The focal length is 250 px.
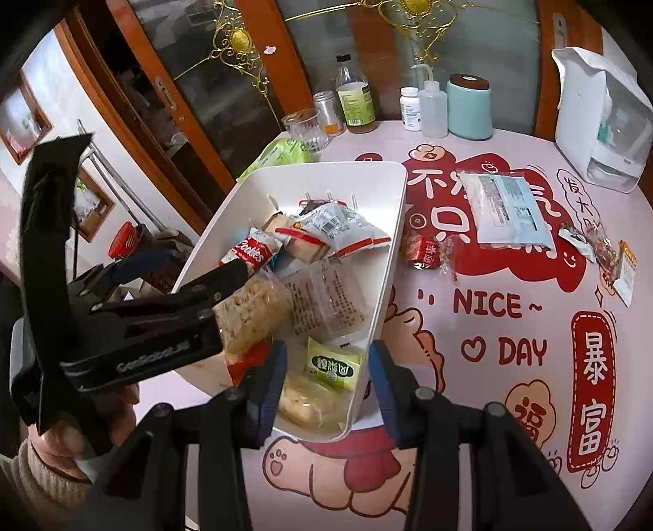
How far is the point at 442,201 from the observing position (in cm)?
34.4

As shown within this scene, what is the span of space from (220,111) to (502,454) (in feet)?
3.101

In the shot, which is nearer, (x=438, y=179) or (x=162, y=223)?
(x=438, y=179)

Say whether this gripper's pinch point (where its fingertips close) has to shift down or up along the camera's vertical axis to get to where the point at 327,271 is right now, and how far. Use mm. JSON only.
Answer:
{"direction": "up", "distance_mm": 48}

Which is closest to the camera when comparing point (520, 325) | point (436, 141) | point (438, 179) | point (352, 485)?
point (352, 485)

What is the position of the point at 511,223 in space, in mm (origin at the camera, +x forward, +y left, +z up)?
(264, -250, 78)

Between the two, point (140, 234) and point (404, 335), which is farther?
point (140, 234)

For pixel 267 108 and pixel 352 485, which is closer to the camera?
pixel 352 485

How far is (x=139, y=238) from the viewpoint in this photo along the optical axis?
3.176 ft

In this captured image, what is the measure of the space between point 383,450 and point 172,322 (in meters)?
0.228

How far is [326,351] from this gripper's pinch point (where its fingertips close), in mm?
118

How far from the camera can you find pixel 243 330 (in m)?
0.240

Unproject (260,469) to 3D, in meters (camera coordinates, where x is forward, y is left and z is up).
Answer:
(0.220, 0.076, -0.216)

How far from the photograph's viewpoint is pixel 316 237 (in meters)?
0.309

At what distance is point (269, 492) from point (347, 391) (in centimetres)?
15.9

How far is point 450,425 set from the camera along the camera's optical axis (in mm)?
60

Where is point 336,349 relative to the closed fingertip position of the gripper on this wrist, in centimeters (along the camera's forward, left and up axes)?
(11.8, -0.8, -3.2)

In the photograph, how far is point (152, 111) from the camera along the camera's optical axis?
0.756 m

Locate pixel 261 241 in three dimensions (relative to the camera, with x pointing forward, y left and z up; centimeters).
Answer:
(32.2, 8.8, 5.3)

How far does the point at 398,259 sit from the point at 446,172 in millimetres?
213

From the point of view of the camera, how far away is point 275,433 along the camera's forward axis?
241 millimetres

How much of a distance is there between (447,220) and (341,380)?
0.260 metres

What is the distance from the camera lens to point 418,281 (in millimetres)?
290

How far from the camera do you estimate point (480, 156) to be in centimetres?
37.8

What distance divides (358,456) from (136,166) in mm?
1378

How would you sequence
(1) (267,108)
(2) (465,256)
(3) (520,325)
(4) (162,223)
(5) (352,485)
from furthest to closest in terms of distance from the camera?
(4) (162,223) → (1) (267,108) → (2) (465,256) → (3) (520,325) → (5) (352,485)

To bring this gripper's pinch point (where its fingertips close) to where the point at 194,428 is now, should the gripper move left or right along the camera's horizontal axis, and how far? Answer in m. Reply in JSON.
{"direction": "left", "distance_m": 0.046}
